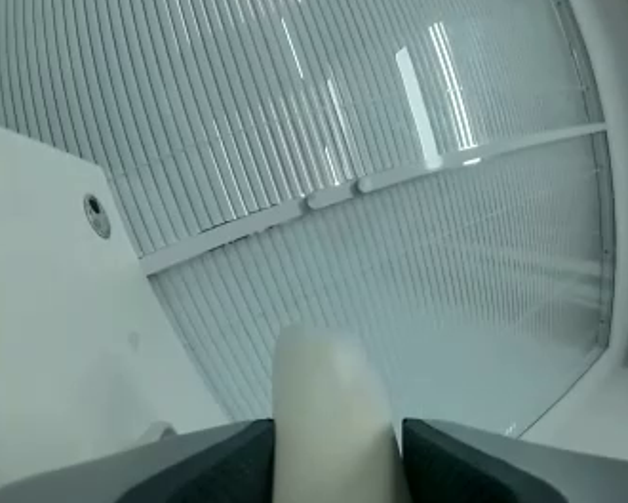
Compared with the point at (x=507, y=65), the point at (x=606, y=212) is farther from the lens by 22.8 cm.
The estimated distance from the point at (x=160, y=389) to the point at (x=507, y=65) is 113.1 cm.
Of the point at (x=297, y=214) and the point at (x=160, y=389), the camera is closer to the point at (x=160, y=389).
Measured point to point, the point at (x=606, y=212) and the point at (x=438, y=313) are 105.1 cm apart.
The image puts the point at (x=455, y=271) at a depth of 67.9 cm.
Along the camera's viewing axis, the point at (x=438, y=313) is 67.6 cm out.
